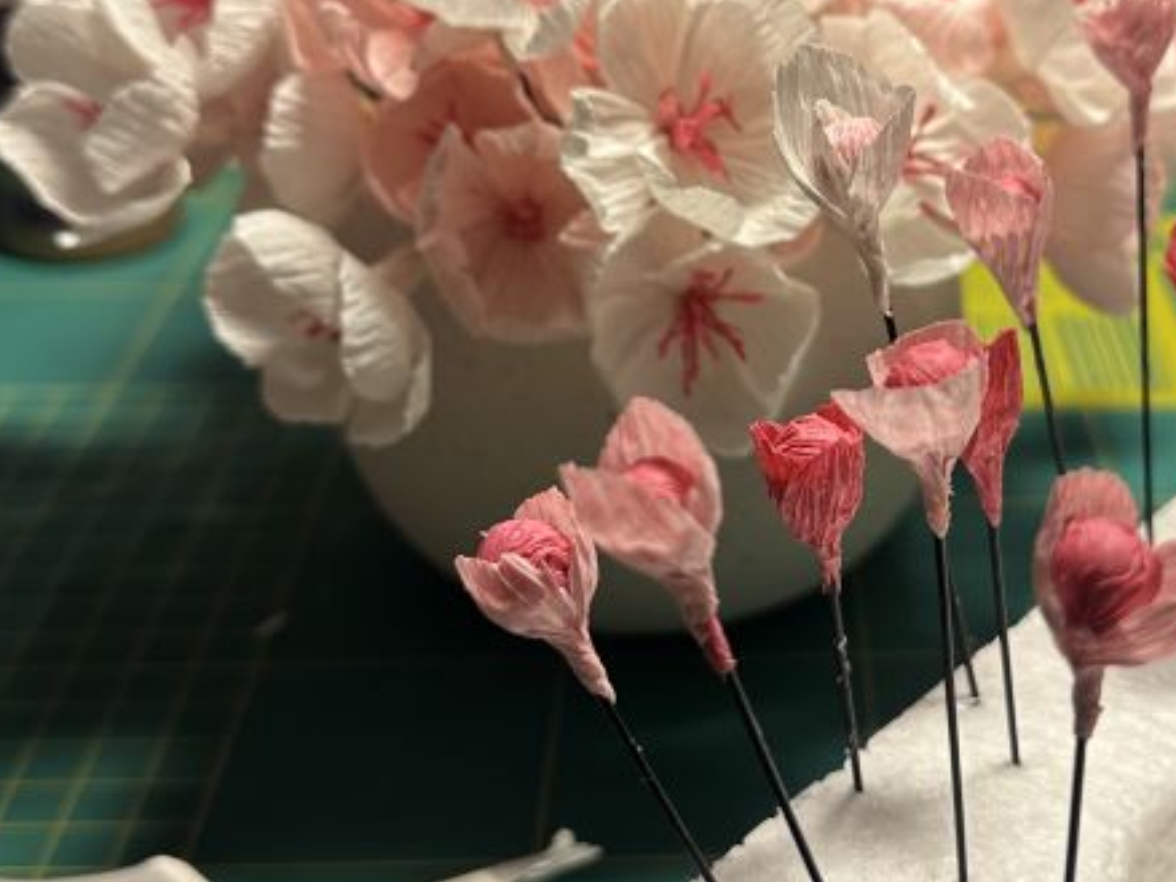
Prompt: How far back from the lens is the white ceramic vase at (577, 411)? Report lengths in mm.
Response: 559mm

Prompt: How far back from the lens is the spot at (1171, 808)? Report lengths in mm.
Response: 485mm

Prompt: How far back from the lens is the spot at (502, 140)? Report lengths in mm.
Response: 532mm

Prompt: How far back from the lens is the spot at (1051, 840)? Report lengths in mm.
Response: 475mm

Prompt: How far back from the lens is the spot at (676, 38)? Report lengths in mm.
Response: 519mm

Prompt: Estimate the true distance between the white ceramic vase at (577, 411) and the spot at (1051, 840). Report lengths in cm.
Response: 13.1cm

